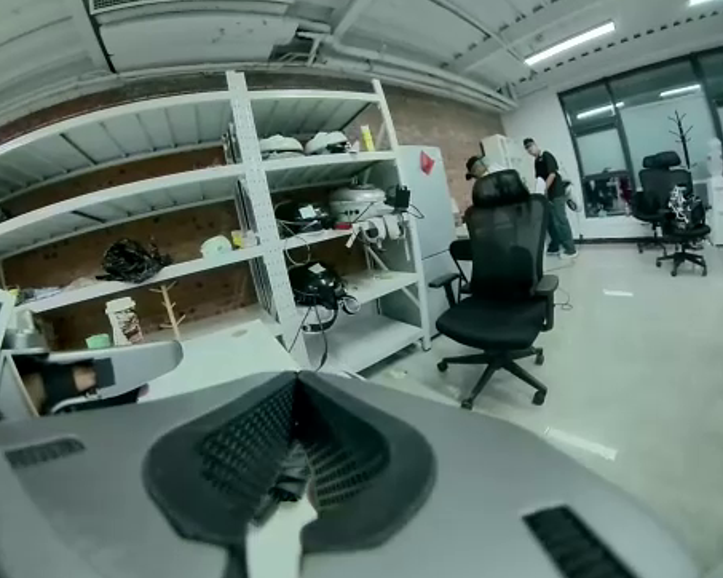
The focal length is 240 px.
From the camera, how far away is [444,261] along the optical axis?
191.2 centimetres

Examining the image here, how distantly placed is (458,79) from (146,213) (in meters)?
3.556

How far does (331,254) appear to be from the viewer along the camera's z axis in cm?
198.5

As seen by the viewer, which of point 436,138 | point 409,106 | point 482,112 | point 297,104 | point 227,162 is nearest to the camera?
point 297,104

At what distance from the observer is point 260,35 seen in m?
1.046

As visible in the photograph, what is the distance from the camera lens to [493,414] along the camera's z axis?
1163mm

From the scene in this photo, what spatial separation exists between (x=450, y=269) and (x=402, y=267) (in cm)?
44.3

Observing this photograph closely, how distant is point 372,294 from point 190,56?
214.8cm

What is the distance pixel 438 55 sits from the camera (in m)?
2.188

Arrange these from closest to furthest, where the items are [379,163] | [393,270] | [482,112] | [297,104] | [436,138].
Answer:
1. [297,104]
2. [379,163]
3. [393,270]
4. [436,138]
5. [482,112]

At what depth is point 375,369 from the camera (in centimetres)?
171.4

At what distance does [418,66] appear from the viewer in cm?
190.5

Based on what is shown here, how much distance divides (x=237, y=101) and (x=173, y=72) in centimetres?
90.4

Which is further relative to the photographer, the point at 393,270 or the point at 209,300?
the point at 393,270

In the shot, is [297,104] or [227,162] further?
[227,162]

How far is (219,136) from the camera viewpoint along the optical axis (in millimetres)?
1265

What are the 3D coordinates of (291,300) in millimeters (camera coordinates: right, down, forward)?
(-356, 66, 1202)

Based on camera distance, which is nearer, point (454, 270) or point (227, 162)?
point (227, 162)

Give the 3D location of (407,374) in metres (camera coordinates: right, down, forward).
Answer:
(0.316, 0.565, 1.618)

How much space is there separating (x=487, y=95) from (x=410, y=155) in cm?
271.0

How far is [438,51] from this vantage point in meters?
2.127

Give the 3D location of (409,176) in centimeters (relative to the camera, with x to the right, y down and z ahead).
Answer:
(36.6, -78.7, 163.1)

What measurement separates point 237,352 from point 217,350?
7.4cm
